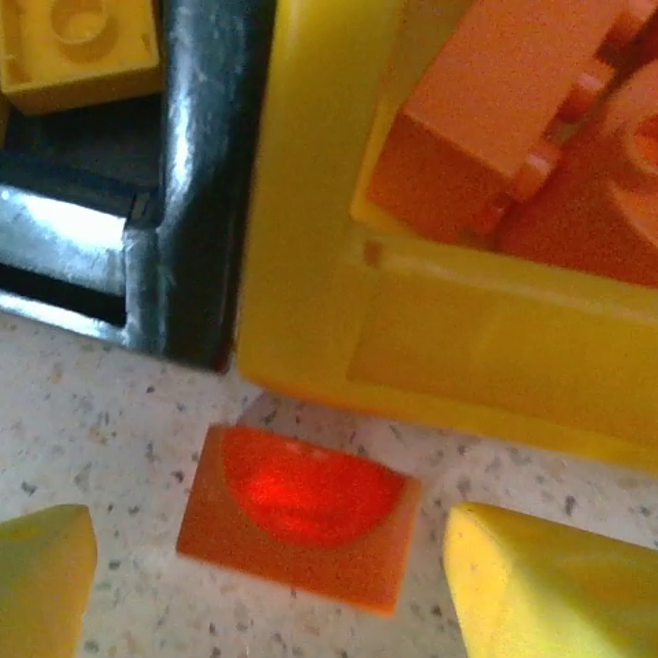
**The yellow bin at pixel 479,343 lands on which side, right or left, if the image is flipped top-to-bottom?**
right

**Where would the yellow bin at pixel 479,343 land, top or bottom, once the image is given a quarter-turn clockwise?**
bottom

